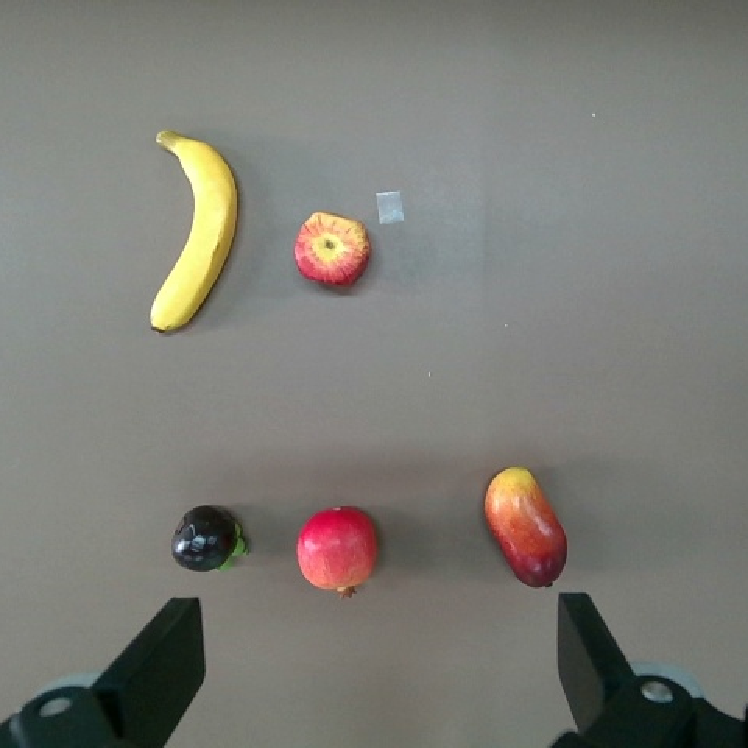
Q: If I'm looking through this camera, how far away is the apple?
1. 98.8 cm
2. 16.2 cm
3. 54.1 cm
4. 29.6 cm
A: 3
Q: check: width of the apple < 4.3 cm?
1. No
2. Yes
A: 1
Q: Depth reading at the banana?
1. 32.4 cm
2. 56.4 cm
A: 2
